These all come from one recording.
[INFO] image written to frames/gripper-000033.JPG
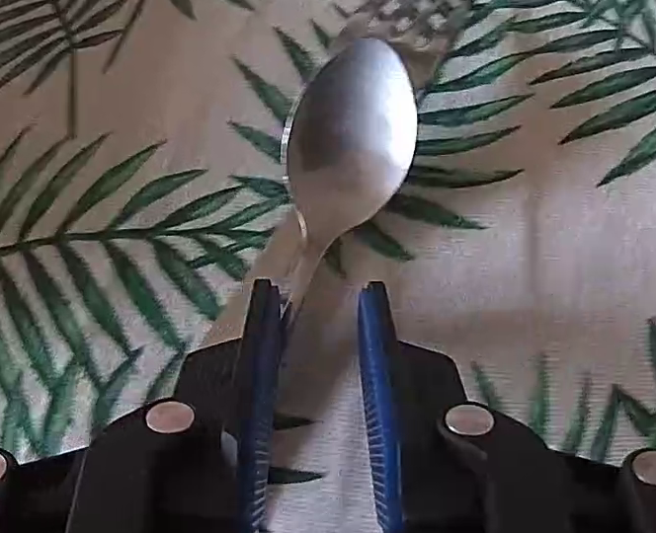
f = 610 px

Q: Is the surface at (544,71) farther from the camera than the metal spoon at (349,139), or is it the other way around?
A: the surface at (544,71)
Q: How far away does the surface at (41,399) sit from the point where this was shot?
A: 13.5 cm
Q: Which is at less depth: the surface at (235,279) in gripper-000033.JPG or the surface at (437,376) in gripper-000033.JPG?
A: the surface at (437,376) in gripper-000033.JPG
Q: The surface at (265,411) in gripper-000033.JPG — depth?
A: 9.0 cm
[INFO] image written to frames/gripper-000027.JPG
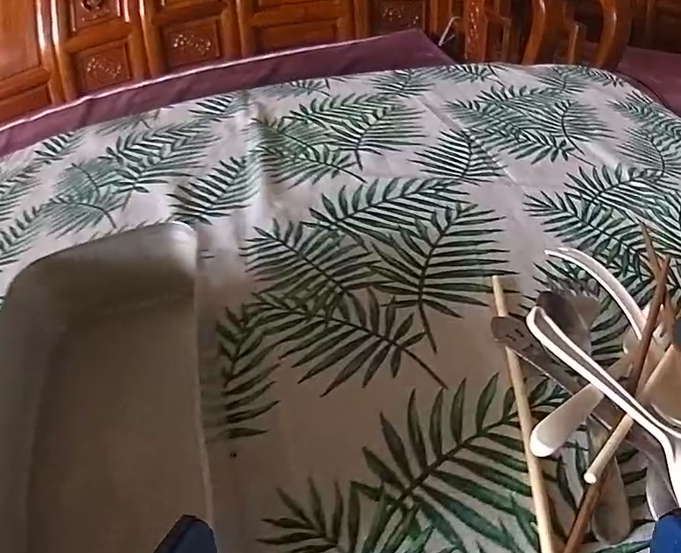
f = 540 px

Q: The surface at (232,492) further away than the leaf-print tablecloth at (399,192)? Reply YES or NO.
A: NO
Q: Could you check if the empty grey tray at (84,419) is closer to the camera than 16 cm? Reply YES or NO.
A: NO
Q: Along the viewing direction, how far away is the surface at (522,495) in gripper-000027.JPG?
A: 20.7 cm
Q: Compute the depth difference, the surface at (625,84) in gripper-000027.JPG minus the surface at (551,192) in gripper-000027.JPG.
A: 23.2 cm
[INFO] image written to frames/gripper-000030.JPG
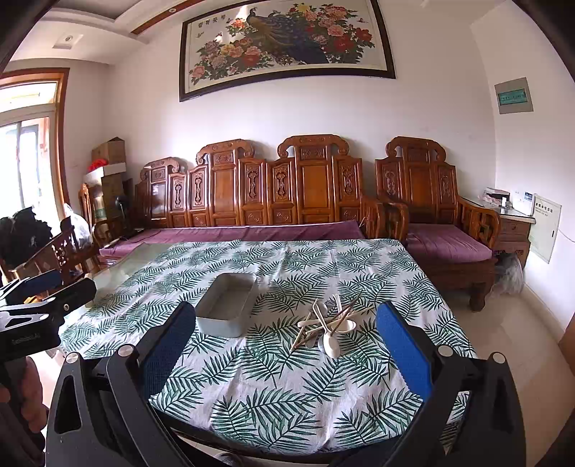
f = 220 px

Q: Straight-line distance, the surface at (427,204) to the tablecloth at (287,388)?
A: 157.6 cm
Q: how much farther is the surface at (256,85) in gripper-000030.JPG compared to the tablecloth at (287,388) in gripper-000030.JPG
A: 107.7 cm
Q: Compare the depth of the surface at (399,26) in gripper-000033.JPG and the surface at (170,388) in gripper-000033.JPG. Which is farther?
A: the surface at (399,26) in gripper-000033.JPG
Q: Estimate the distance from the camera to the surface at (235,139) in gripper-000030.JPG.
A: 156.9 cm
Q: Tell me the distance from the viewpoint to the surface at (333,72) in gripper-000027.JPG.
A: 98.7 cm
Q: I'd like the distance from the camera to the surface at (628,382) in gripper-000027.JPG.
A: 23.1 cm
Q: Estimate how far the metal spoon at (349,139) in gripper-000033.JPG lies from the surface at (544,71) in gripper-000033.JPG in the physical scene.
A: 6.5 cm
